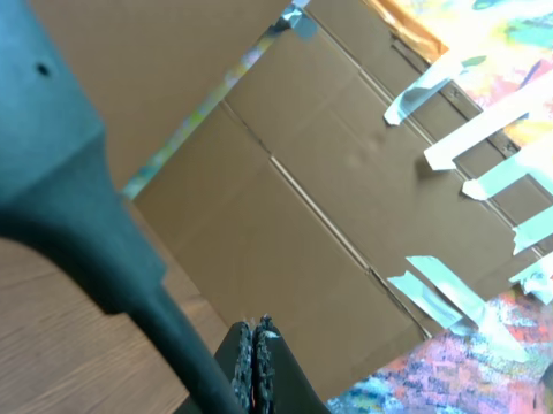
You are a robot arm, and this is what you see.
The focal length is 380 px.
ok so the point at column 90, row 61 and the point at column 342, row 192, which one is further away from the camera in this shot point at column 342, row 192
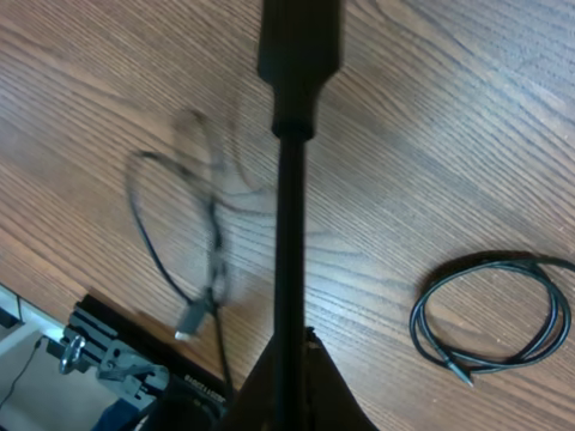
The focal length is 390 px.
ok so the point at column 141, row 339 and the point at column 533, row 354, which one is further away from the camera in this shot point at column 141, row 339
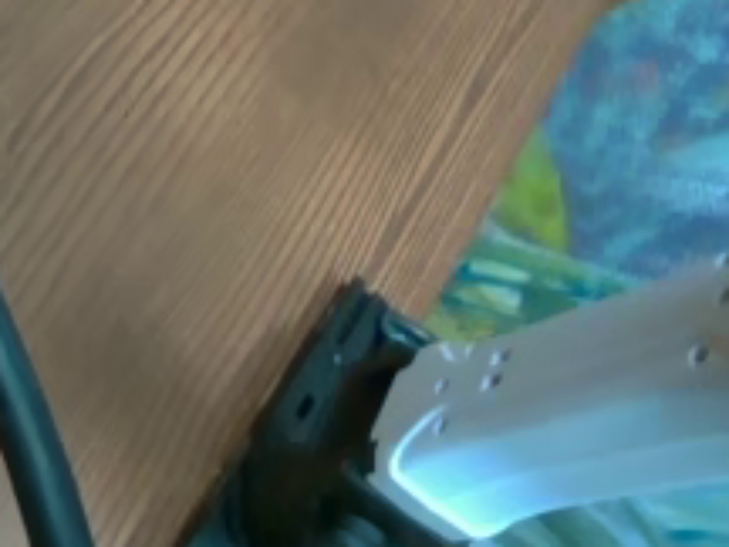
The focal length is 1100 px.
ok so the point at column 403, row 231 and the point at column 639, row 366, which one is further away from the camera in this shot point at column 403, row 231
